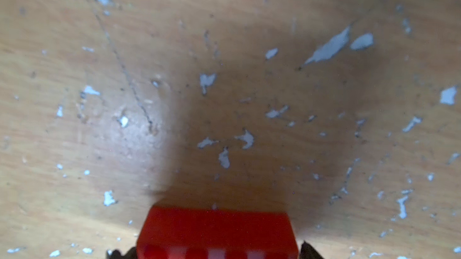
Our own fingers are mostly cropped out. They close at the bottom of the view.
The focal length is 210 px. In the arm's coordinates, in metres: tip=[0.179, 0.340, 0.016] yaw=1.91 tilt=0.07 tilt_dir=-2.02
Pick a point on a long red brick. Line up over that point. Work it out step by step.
Long red brick: at (217, 230)
Where the gripper would land: (216, 257)
Gap right in the picture ≈ 0.000 m
Gap up in the picture ≈ 0.015 m
Picture right, in the arm's axes = (cos(yaw), sin(yaw)) = (cos(1.91), sin(1.91)) = (-0.333, 0.943)
Picture up, in the arm's axes = (-sin(yaw), cos(yaw)) = (-0.943, -0.333)
Move = gap right × picture right + gap up × picture up = 0.000 × (-0.333, 0.943) + 0.015 × (-0.943, -0.333) = (-0.014, -0.005) m
New position = tip + move = (0.179, 0.340) + (-0.014, -0.005) = (0.165, 0.335) m
Distance to move = √((-0.014)² + (-0.005)²) = 0.015 m
Already lined up (within 0.02 m)? 0.015 < 0.02, so yes
